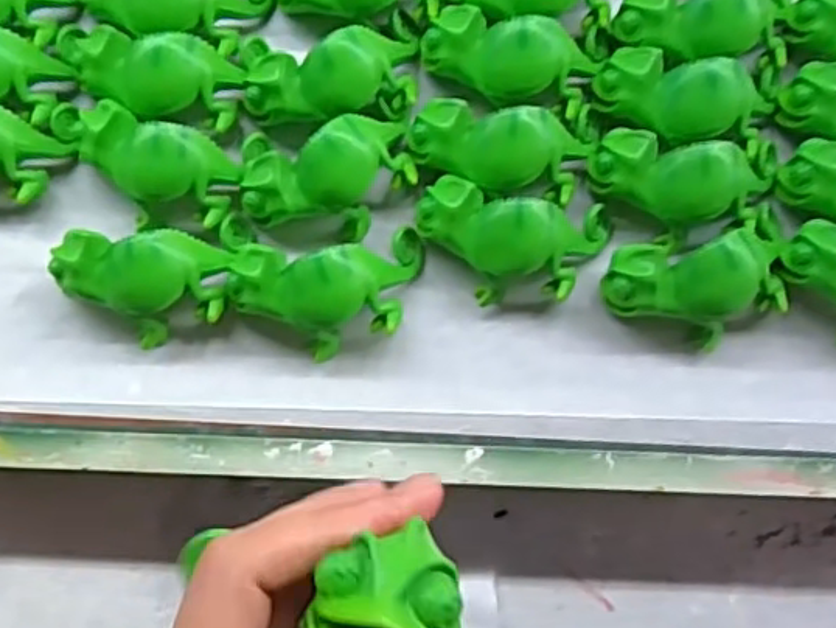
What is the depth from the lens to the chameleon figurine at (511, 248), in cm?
46.2
